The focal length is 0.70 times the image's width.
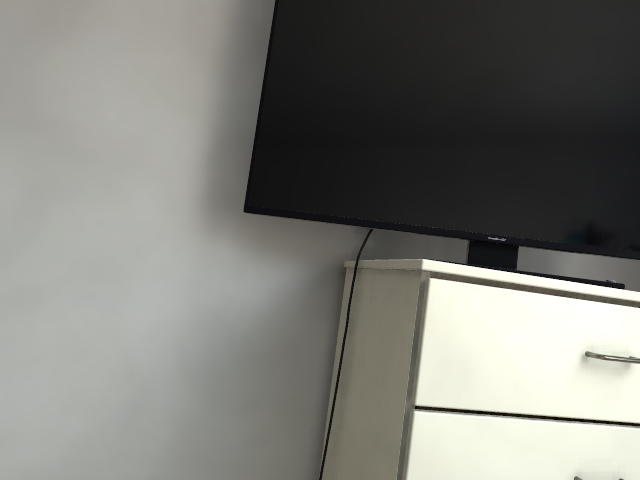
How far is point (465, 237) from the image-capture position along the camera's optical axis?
0.942 meters

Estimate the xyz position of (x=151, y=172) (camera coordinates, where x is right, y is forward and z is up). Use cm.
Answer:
(-40.5, 109.2, 16.2)

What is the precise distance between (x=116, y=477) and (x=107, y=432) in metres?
0.105

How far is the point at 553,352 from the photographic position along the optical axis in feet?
2.492

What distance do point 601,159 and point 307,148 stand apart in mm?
606

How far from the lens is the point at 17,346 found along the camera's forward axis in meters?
1.012

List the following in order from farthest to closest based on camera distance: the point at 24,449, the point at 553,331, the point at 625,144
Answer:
the point at 24,449, the point at 625,144, the point at 553,331

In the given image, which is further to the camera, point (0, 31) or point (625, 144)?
point (0, 31)

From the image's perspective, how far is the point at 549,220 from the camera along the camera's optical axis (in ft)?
3.026

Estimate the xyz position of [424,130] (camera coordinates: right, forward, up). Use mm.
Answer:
(224, 974, 235)

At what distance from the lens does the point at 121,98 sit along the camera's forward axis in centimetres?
108.6

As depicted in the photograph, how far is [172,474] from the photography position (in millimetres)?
1070

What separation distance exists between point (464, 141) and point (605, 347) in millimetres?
470

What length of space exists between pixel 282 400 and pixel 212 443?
192 mm

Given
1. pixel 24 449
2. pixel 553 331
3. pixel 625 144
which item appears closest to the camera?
pixel 553 331

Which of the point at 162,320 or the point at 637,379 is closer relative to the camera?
the point at 637,379

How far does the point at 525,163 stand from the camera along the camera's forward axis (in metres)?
0.940

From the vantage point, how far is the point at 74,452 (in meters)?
1.027

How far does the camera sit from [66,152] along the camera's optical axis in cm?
105.3

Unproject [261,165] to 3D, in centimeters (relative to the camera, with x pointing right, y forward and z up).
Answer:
(-13.1, 101.4, 16.6)

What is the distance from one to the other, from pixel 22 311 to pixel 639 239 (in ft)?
4.308

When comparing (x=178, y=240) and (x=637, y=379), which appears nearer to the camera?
(x=637, y=379)

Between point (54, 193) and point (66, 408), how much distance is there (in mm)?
490
